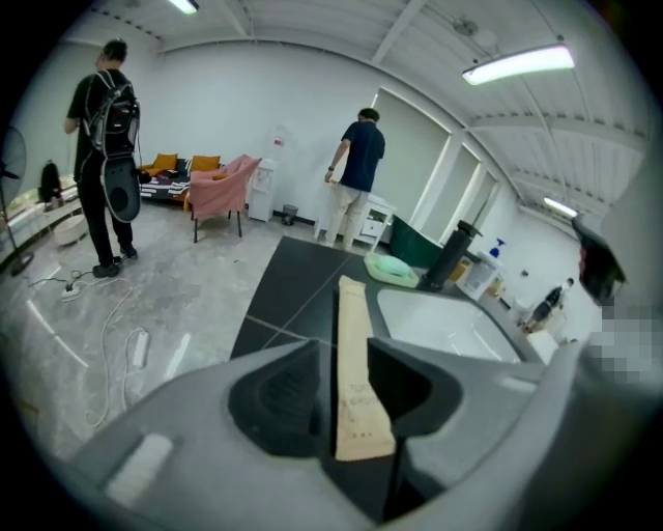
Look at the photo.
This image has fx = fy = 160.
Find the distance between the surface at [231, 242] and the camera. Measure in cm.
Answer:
136.5 cm
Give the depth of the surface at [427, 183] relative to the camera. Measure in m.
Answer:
2.374 m
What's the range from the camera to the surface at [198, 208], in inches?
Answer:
43.1 in
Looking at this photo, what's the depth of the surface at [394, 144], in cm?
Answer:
198.2 cm
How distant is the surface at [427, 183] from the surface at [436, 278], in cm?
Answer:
281.8 cm
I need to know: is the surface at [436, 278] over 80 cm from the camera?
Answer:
no
